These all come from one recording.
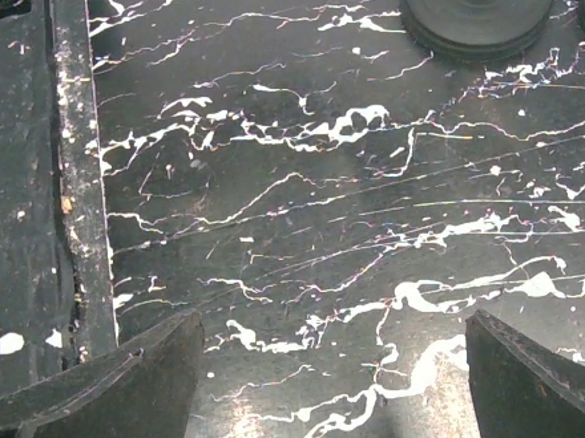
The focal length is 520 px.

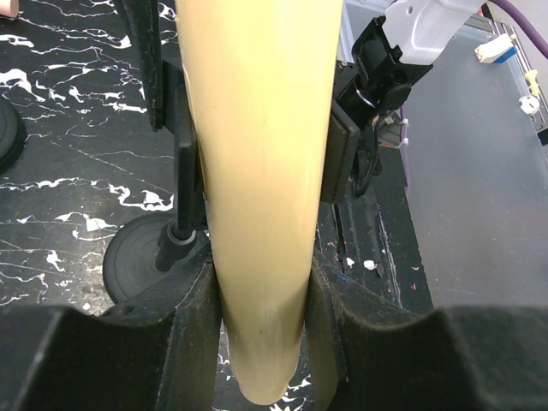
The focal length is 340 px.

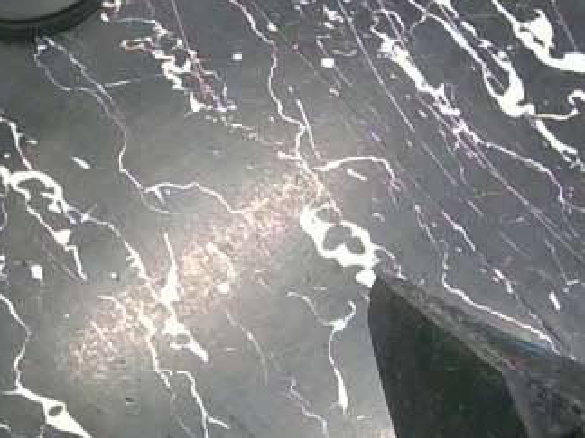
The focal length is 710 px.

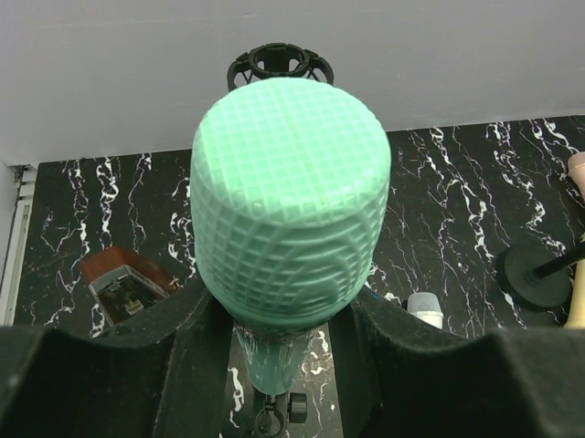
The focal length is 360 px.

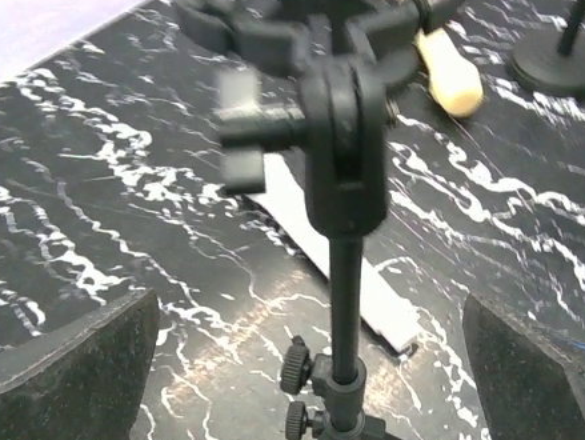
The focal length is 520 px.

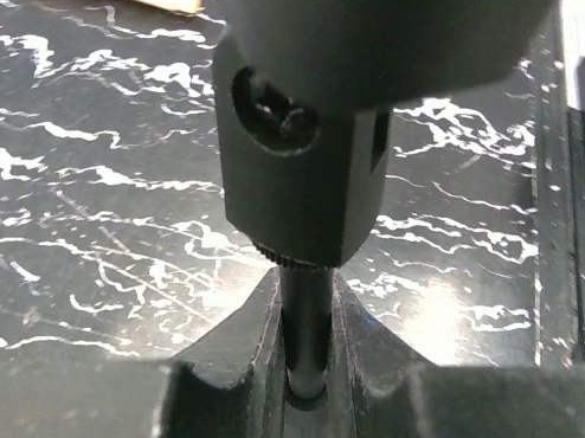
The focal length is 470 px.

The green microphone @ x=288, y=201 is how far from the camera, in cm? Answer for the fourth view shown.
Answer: 6.0 cm
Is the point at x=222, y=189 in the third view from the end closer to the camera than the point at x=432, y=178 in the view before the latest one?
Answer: Yes
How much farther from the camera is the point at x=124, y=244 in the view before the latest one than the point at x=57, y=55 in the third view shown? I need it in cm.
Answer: 11.3 cm
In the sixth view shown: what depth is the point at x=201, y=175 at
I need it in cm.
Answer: 39.9 cm
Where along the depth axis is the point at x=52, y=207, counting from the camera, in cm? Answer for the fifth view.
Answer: 50.7 cm
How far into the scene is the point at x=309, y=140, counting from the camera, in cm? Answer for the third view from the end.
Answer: 6.6 cm
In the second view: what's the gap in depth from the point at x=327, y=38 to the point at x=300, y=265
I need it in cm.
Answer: 3.2 cm
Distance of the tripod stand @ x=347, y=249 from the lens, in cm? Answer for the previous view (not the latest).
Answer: 13.7 cm
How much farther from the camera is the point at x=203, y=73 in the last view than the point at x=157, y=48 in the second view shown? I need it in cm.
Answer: 33.8 cm
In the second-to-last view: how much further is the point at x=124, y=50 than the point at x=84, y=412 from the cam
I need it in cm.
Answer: 54.8 cm
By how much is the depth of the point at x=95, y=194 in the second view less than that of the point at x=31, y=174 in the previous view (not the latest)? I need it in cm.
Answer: 18.9 cm
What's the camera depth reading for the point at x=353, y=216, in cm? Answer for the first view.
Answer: 33.2 cm
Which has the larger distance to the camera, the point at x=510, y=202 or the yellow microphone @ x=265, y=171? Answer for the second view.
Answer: The point at x=510, y=202
